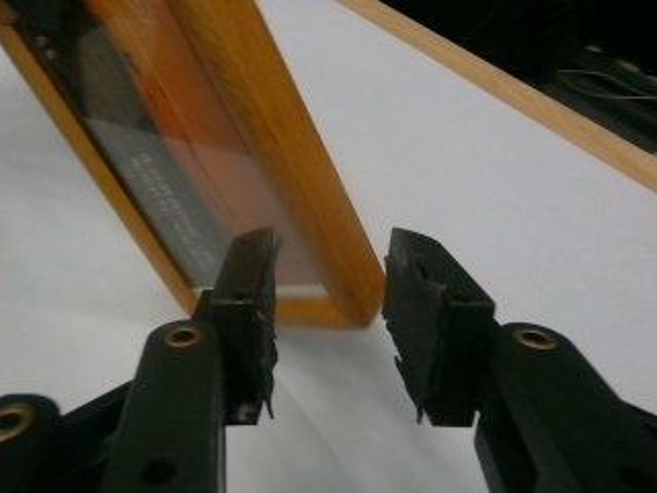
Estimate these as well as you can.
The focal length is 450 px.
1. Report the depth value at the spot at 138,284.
Depth: 0.246 meters.
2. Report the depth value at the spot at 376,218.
Depth: 0.307 meters.
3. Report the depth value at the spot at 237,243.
Depth: 0.094 meters.
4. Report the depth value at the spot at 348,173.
Depth: 0.334 meters.
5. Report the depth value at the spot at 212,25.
Depth: 0.093 meters.
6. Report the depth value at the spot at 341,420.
Depth: 0.215 meters.
